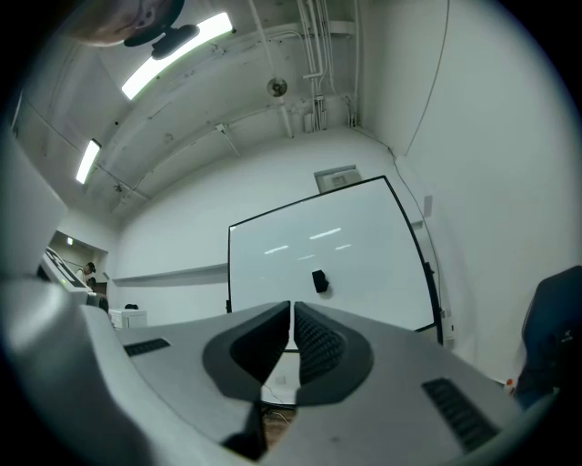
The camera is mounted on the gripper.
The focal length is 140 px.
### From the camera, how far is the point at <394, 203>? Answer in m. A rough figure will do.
Somewhere near 0.67 m.

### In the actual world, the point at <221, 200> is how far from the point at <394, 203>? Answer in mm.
Roughly 1616 mm.

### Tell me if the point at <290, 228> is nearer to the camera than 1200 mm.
Yep

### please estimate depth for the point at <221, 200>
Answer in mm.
Looks like 1455 mm.

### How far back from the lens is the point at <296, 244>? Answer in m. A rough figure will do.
0.80 m, roughly.

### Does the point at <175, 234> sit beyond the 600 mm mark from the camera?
Yep

